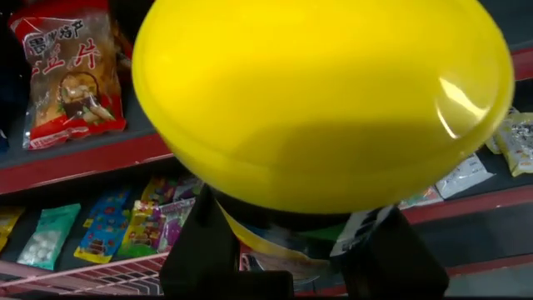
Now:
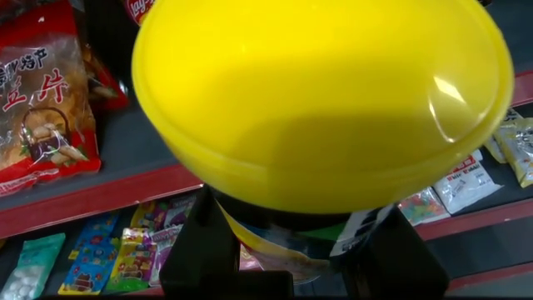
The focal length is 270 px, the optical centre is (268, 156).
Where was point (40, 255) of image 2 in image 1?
[57, 222]
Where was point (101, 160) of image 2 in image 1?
[126, 120]
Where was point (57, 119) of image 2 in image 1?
[89, 83]
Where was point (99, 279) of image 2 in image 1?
[111, 245]
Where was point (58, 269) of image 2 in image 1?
[74, 235]
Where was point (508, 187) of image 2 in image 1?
[500, 176]
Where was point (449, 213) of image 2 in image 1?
[442, 198]
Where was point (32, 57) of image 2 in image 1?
[69, 28]
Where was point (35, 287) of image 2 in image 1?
[52, 250]
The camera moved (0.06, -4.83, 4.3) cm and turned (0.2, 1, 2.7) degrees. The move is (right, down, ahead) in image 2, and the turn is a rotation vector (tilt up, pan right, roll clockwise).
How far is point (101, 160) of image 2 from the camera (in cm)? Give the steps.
Same point in image 1: (126, 120)
Lens distortion: small
Without the rotation = (126, 120) rotated by (-0.2, -1, -2.7) degrees = (118, 128)
Disparity in y = 128 − 160 = -32 px
Pixels from centre = 128 − 156 = -28 px
Depth = (focal length × move down − pixels from centre × move ahead) / disparity = (270 × (-4.83) − (-28) × 4.3) / (-32) = (-1304.1 − (-120.4)) / (-32) = -1183.7 / (-32) = 37.0 cm
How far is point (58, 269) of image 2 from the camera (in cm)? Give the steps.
Same point in image 1: (74, 235)
Lens distortion: small
Without the rotation = (74, 235) rotated by (-0.2, -1, -2.7) degrees = (71, 246)
Disparity in y = 246 − 269 = -23 px
Pixels from centre = 246 − 156 = 90 px
Depth = (focal length × move down − pixels from centre × move ahead) / disparity = (270 × (-4.83) − 90 × 4.3) / (-23) = (-1304.1 − 387) / (-23) = -1691.1 / (-23) = 73.5 cm
